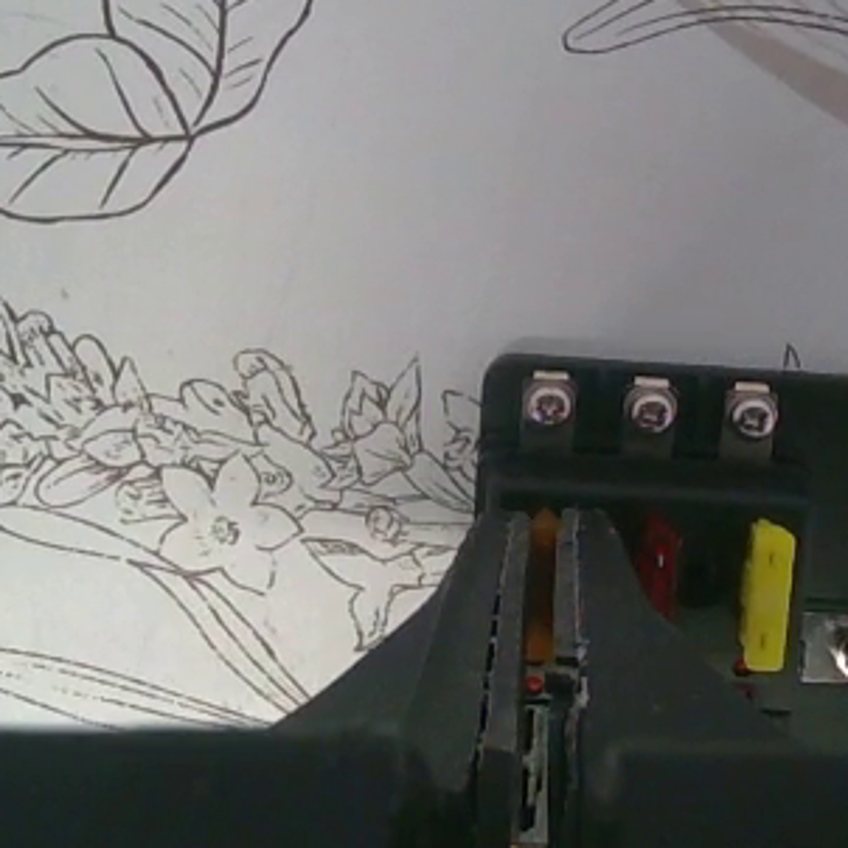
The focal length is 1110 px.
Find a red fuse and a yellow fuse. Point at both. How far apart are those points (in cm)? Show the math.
Red fuse: at (661, 546), depth ≈ 15.6 cm
Yellow fuse: at (765, 596), depth ≈ 15.7 cm
Difference across the image ≈ 1.7 cm
Depth difference = 15.7 - 15.6 = 0.1 cm
Straight-line distance = √(difference across the image² + depth difference²) = √(1.7² + 0.1²) = 1.7 cm
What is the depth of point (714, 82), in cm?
16.3
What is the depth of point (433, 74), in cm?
16.0
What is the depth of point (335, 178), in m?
0.162
